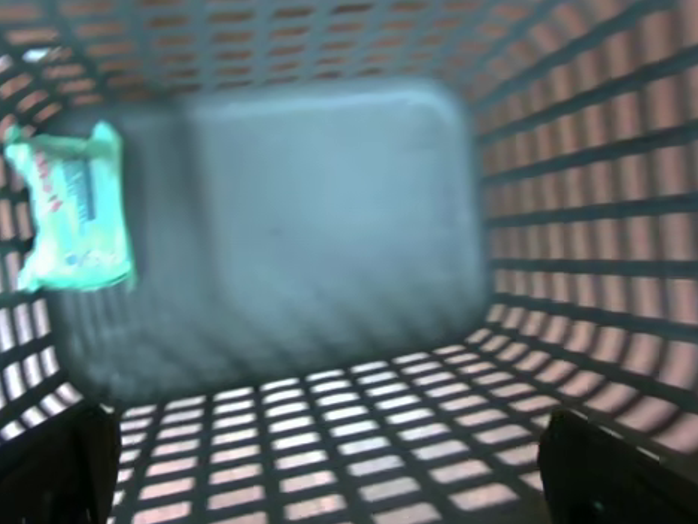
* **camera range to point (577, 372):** 31 cm
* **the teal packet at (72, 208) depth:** 31 cm
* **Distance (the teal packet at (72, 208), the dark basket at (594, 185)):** 34 cm
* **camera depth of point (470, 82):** 39 cm
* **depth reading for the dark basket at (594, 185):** 30 cm
